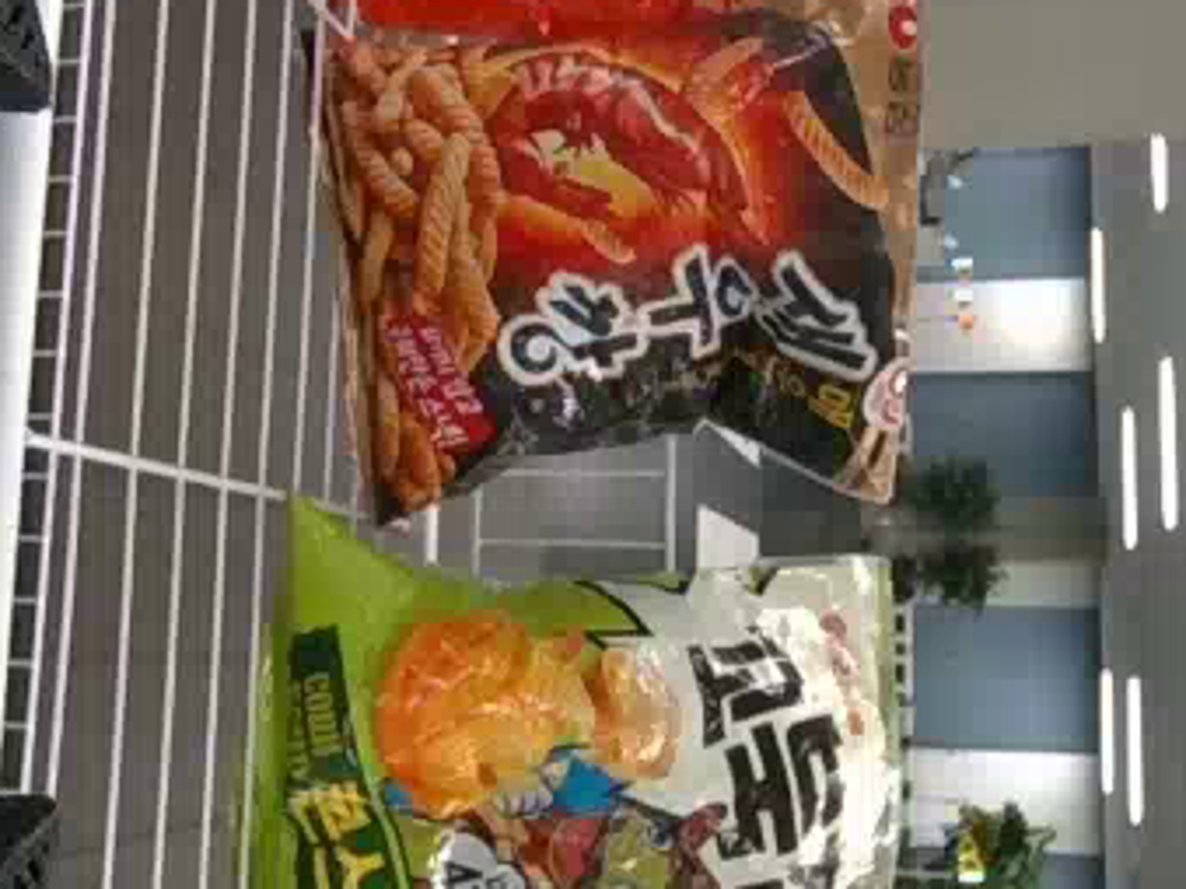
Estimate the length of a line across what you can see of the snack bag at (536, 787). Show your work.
Actual span ≈ 21.8 cm
Endpoints: (251, 781), (898, 796)
Span in pixels = √((898 - 251)² + (796 - 781)²) = 647 px
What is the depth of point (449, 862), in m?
0.414
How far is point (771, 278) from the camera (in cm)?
43.8
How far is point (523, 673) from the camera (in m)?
0.417
